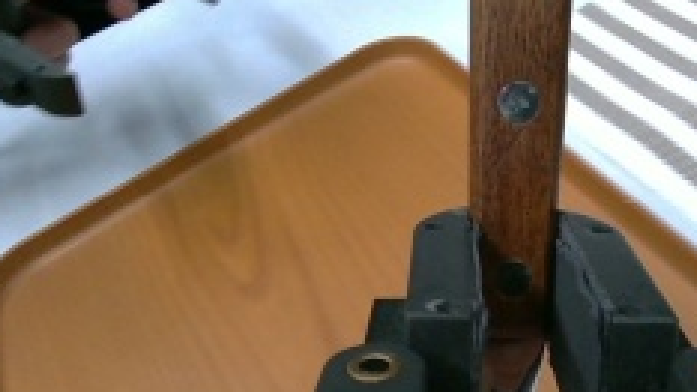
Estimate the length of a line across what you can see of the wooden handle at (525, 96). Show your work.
True size: about 1.2 cm
Edge pixels: (472, 95), (564, 98)
Apparent size = sqrt((564 - 472)^2 + (98 - 95)^2) = 92 px
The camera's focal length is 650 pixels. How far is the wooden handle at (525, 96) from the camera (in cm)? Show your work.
Distance = focal length * true size / apparent size = 650 * 1.2 / 92 = 8.5 cm
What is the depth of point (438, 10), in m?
0.401
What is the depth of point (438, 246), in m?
0.085
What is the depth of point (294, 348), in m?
0.260
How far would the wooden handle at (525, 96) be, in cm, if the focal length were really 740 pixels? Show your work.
Distance = focal length * true size / apparent size = 740 * 1.2 / 92 = 9.7 cm
